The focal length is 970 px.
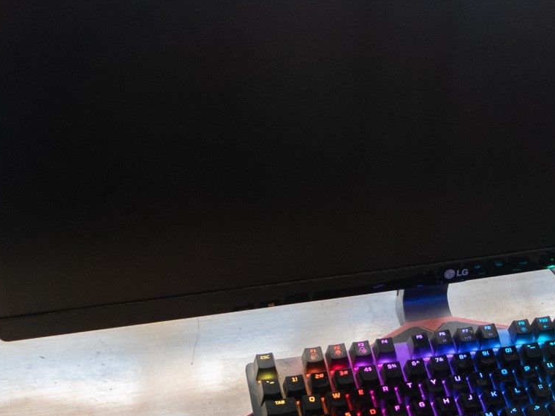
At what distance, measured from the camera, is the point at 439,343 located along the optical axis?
85 centimetres

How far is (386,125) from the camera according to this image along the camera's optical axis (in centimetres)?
78

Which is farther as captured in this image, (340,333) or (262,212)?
(340,333)

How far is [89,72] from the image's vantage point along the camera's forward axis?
0.73 meters

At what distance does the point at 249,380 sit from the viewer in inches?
33.8

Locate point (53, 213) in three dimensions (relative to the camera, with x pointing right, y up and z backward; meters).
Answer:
(-0.17, 0.00, -0.78)

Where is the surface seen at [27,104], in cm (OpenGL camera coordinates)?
(-18, 8, -73)

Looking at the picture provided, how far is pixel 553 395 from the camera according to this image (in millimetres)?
808

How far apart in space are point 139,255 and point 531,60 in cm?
36

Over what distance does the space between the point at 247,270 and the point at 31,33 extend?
10.1 inches

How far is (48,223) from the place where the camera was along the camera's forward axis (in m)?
0.78

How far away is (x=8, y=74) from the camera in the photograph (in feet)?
2.37

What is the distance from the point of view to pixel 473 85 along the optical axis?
772 millimetres

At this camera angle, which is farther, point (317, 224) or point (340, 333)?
point (340, 333)

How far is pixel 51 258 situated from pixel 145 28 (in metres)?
0.20

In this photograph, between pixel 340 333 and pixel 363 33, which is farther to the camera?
pixel 340 333

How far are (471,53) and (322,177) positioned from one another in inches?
6.2

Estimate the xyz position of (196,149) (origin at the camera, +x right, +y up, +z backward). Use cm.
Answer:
(-6, 5, -77)

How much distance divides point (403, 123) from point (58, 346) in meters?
0.42

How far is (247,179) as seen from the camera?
784 millimetres

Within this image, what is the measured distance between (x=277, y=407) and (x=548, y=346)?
246mm
